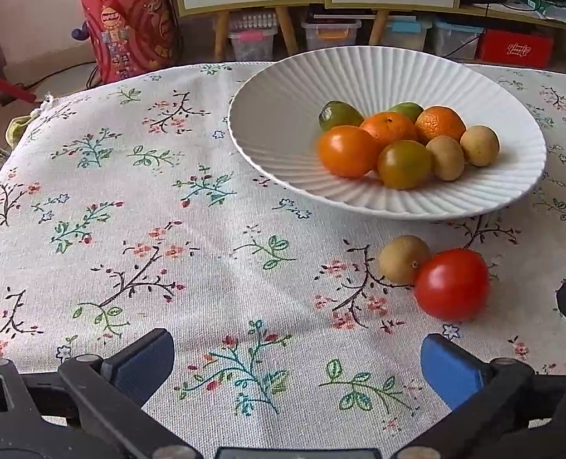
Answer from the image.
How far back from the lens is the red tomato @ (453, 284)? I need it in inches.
About 6.9 inches from the camera.
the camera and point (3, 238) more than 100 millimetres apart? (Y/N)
Y
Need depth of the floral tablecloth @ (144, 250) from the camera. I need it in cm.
Somewhere near 22.8 centimetres.
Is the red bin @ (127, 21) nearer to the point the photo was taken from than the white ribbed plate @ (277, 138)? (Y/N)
N
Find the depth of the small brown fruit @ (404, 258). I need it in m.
Approximately 0.196 metres.
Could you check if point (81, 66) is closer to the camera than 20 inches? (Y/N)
N
